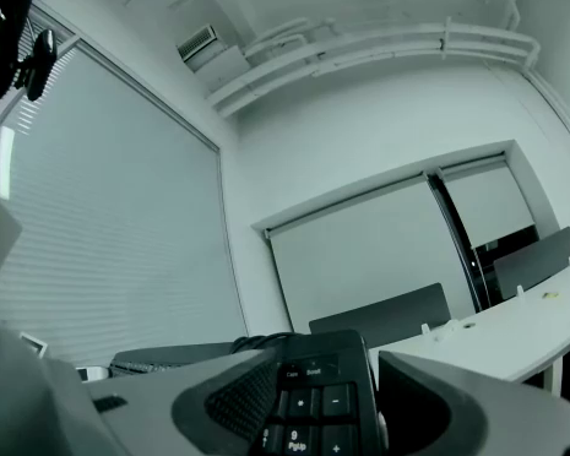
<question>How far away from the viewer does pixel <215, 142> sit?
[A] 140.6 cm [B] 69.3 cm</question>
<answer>[A] 140.6 cm</answer>
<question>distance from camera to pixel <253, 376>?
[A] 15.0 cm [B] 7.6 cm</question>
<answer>[B] 7.6 cm</answer>
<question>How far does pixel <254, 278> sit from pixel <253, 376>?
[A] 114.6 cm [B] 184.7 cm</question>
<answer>[A] 114.6 cm</answer>
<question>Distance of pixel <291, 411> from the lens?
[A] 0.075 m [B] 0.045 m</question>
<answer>[A] 0.075 m</answer>
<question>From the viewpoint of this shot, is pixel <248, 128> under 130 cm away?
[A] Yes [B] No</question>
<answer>[B] No</answer>
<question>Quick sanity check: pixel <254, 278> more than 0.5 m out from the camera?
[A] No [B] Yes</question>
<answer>[B] Yes</answer>
